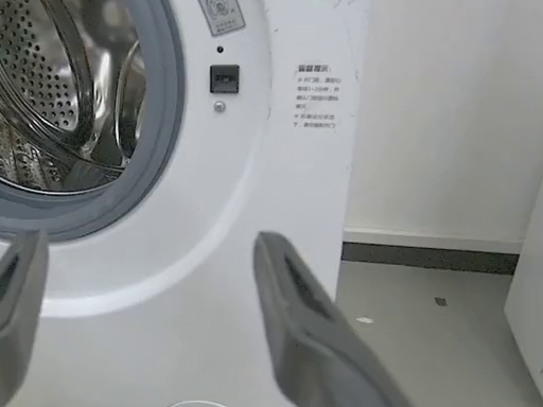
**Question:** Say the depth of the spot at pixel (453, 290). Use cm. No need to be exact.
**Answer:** 100 cm

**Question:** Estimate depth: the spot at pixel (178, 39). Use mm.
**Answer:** 399 mm

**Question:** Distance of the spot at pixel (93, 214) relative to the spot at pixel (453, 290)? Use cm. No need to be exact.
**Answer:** 73 cm

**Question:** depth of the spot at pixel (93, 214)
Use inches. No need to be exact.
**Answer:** 18 in

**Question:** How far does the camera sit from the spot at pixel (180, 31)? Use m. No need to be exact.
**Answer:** 0.39 m

